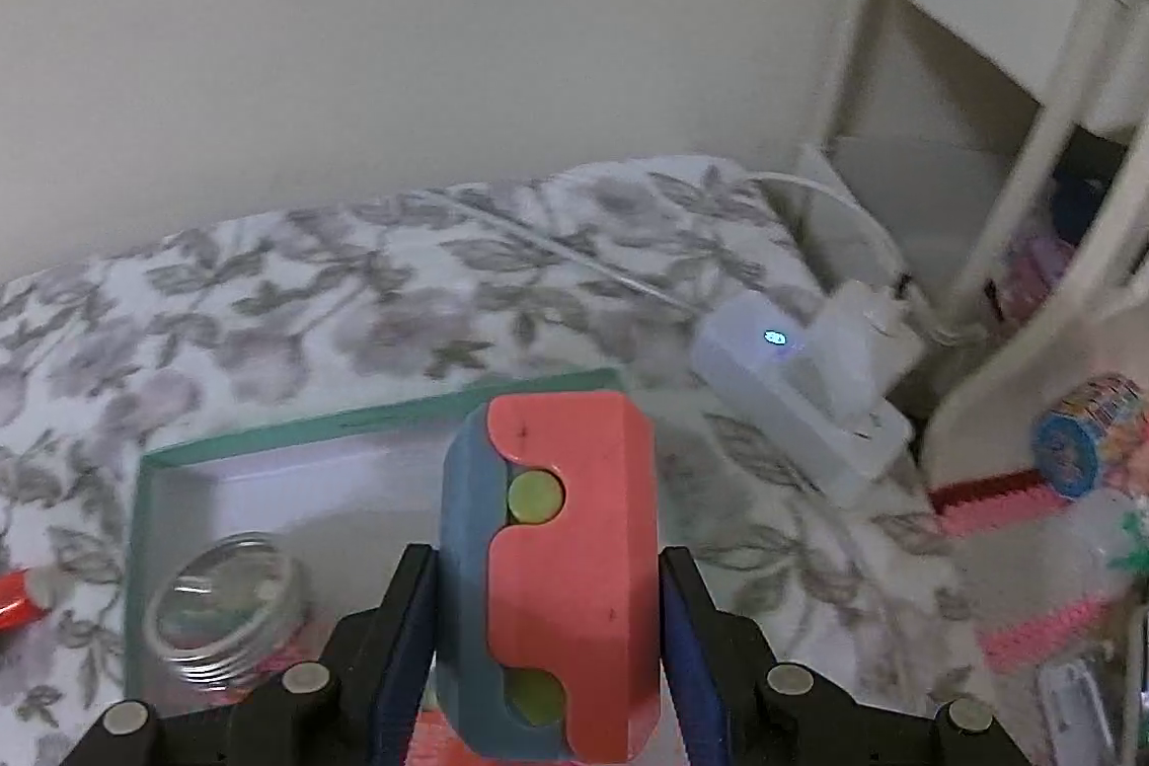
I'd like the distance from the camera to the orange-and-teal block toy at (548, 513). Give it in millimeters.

109 mm

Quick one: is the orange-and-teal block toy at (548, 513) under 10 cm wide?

yes

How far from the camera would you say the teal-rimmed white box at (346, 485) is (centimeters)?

27 cm

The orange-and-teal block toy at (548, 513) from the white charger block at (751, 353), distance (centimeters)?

21 cm

